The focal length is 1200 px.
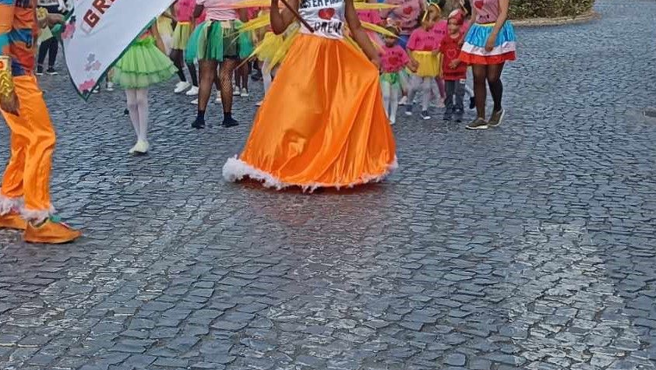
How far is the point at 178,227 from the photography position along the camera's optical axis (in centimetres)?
793

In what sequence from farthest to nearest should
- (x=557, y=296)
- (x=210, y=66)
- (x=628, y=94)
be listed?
1. (x=628, y=94)
2. (x=210, y=66)
3. (x=557, y=296)

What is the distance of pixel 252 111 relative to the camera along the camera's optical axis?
1402 centimetres

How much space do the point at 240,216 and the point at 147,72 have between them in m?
2.90

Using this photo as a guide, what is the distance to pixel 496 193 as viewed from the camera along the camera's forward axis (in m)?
9.30

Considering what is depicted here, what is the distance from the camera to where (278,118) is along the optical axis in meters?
9.61

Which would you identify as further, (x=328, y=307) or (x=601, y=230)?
(x=601, y=230)

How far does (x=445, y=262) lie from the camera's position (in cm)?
714

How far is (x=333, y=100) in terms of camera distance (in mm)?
9707

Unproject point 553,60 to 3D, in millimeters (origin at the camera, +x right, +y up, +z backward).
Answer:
(3867, 2137, -20400)

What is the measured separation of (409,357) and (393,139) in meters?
5.55

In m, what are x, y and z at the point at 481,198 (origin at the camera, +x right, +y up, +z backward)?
(1.17, -0.10, -9.11)

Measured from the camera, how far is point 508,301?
6.31m

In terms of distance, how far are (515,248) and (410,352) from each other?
224 centimetres

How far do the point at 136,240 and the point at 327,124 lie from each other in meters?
2.49

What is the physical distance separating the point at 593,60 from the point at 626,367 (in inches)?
621

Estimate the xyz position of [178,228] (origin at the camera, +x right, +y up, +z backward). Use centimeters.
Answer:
(-98, -29, -791)

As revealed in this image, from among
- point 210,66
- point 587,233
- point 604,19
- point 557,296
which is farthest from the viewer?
point 604,19

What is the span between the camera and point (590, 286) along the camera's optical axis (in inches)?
262

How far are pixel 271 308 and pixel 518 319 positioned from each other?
1.24 meters

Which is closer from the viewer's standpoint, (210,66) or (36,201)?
(36,201)

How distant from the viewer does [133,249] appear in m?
7.31

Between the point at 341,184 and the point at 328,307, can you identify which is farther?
the point at 341,184
